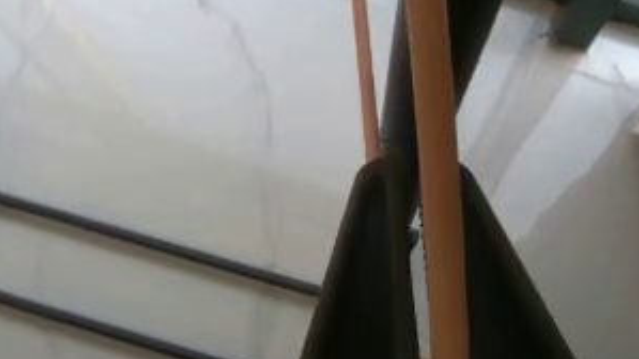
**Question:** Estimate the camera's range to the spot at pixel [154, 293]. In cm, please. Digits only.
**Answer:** 100.0

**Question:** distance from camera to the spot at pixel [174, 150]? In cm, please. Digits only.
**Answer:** 103.2

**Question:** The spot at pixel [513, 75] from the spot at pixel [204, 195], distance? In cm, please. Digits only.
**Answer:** 50.2

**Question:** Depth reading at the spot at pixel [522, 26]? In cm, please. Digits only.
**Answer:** 106.9

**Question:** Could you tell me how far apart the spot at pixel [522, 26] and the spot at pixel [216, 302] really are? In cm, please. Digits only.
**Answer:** 62.8

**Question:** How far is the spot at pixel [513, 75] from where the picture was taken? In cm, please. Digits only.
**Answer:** 104.9

